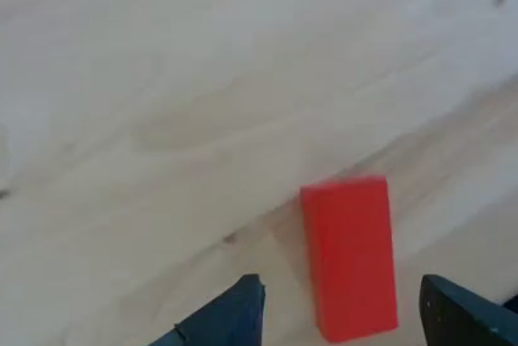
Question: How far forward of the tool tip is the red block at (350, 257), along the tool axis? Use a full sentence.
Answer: Moving straight along its axis, the tool tip reaches the level of the red block at (350, 257) after 0.047 metres.

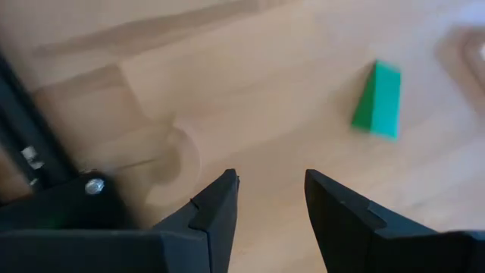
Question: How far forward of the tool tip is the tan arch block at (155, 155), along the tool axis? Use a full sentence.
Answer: Moving straight along its axis, the tool tip reaches the level of the tan arch block at (155, 155) after 0.075 metres.

